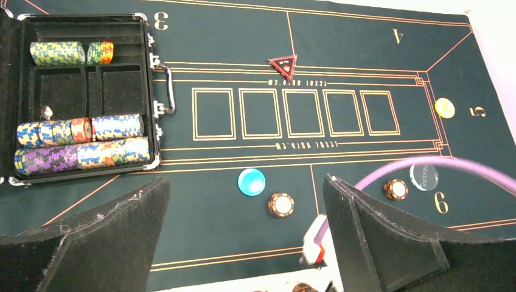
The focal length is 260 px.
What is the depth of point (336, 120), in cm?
56.0
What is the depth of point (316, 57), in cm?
59.6
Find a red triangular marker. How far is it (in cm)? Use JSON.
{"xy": [283, 64], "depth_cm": 56.8}
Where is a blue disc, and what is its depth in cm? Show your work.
Position in the image: (251, 179)
Opposite edges: (251, 168), (251, 196)
Size in the image = 196 - 168 = 28 px
Actual size ≈ 5.0 cm
Distance = focal length × actual size / size in the image = 260 × 5.0 / 28 = 46.4 cm
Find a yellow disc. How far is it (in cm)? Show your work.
Position in the image: (445, 109)
Opposite edges: (437, 100), (452, 116)
Size in the image = √((452 - 437)² + (116 - 100)²) = 22 px
Actual size ≈ 5.4 cm
Distance = focal length × actual size / size in the image = 260 × 5.4 / 22 = 63.8 cm
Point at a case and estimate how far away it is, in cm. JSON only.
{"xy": [106, 89], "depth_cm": 47.0}
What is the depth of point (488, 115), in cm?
65.5
